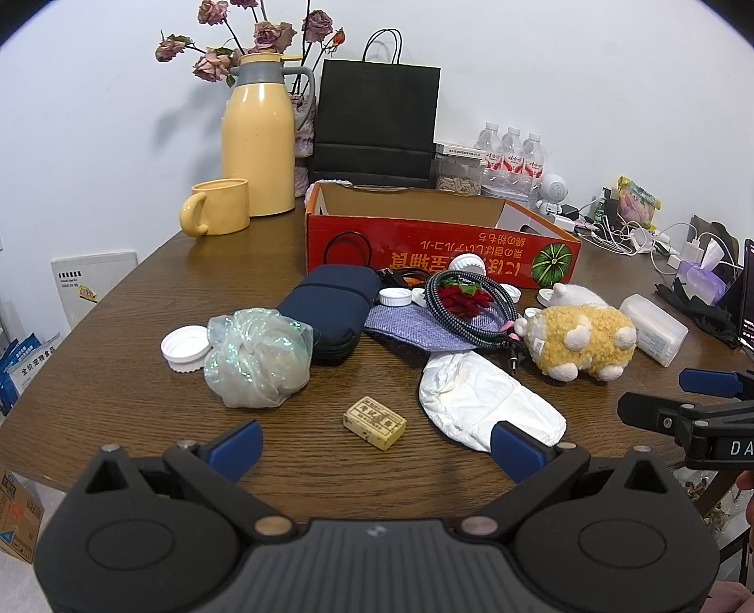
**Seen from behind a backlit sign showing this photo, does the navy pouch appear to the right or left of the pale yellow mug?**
Left

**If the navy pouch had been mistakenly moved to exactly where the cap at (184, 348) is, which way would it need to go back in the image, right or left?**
Right

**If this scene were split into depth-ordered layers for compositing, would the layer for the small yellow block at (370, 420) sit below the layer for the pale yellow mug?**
No

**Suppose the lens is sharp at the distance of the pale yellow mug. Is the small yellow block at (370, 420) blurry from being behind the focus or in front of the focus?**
In front of the focus

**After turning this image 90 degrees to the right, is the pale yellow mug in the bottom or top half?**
Top

